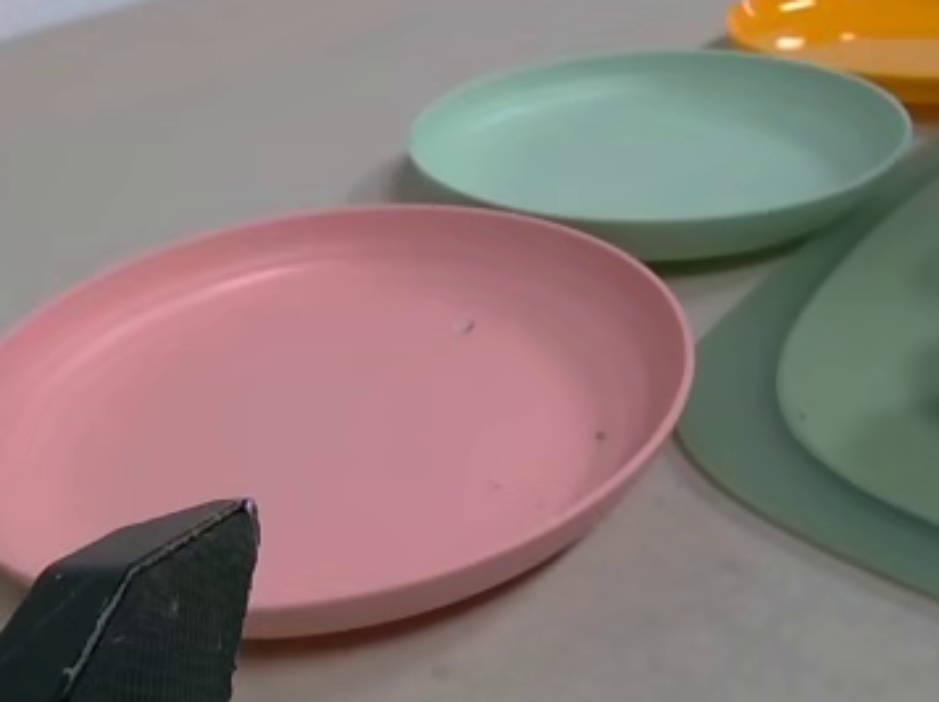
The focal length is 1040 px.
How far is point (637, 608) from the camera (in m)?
0.219
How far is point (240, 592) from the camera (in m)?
0.099
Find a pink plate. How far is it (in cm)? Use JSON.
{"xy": [437, 387], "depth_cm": 28.8}
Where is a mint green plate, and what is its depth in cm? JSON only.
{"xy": [669, 151], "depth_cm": 41.4}
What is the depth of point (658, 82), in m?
0.469
